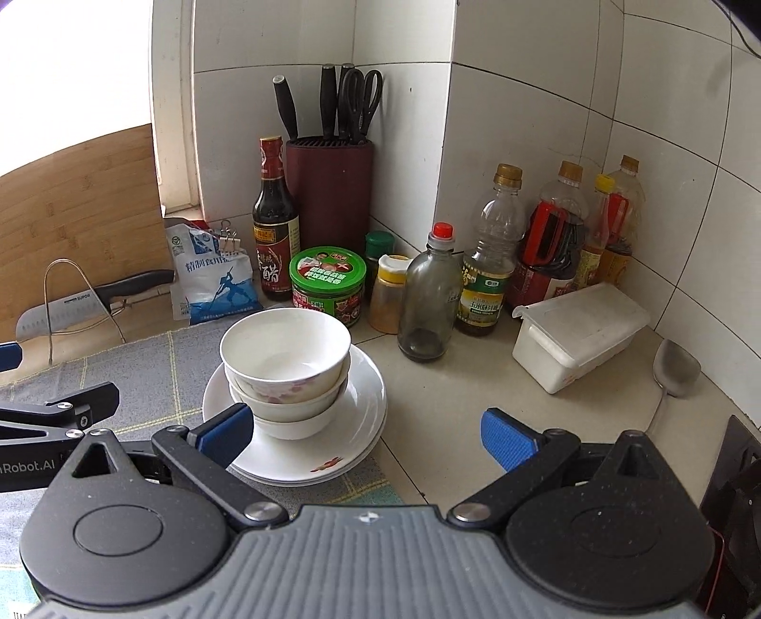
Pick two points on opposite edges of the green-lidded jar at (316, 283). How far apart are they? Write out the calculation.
Real span ≈ 9.6 cm
Edges: (290, 279), (362, 290)
Span in the image = √((362 − 290)² + (290 − 279)²) = 73 px
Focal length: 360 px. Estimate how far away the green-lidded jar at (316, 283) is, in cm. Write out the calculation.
Depth = focal length × real span ÷ span in the image = 360 × 9.6 ÷ 73 = 47.3 cm
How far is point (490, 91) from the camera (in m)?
0.337
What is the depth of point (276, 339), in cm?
33.0
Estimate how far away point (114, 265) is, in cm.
41.6
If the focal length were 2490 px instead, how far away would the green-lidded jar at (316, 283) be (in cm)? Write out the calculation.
Depth = focal length × real span ÷ span in the image = 2490 × 9.6 ÷ 73 = 327.5 cm
